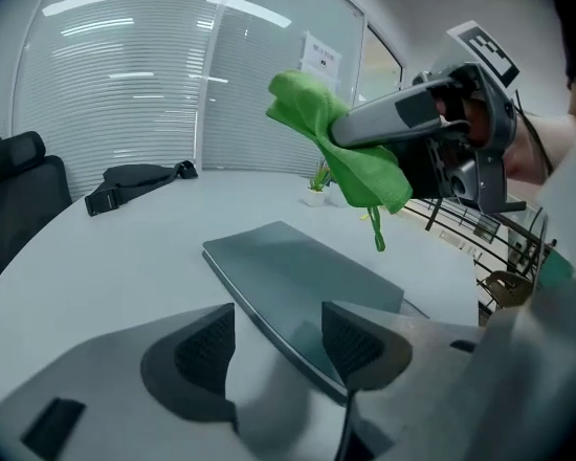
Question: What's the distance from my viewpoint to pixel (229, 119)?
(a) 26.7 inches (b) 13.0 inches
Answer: (a)

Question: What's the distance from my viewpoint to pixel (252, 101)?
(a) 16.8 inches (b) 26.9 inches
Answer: (b)

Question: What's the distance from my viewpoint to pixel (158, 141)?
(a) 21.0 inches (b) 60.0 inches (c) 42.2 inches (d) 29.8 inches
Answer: (a)

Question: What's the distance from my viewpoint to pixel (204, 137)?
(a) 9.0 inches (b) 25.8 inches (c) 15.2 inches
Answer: (b)

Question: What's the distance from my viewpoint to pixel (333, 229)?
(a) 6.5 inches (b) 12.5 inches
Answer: (b)

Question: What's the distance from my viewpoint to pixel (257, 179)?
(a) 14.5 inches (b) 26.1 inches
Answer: (b)

